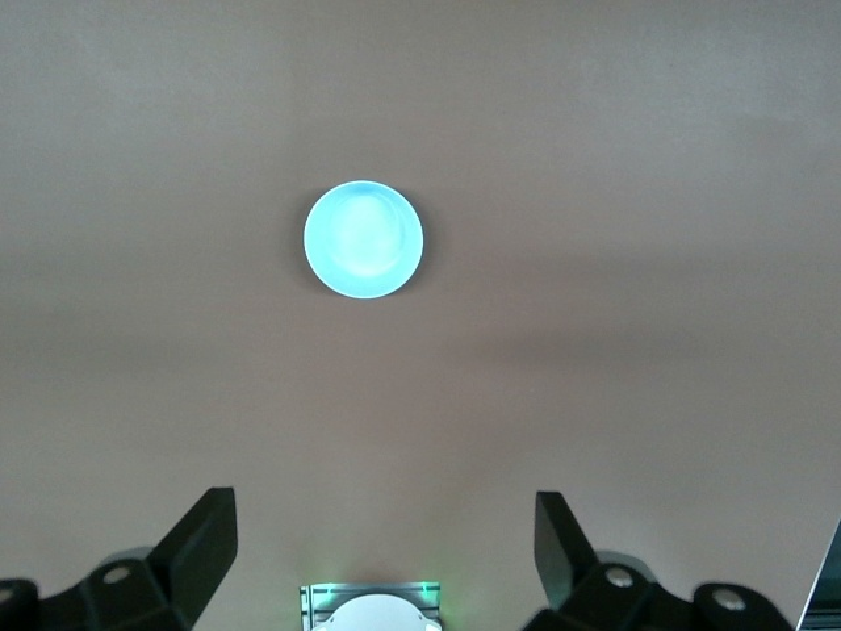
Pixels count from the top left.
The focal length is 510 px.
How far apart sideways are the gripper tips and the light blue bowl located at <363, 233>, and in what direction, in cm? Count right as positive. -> -5.1
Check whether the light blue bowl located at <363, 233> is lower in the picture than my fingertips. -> no
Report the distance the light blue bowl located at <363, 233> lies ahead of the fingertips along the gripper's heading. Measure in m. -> 0.406
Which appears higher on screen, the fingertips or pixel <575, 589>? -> the fingertips
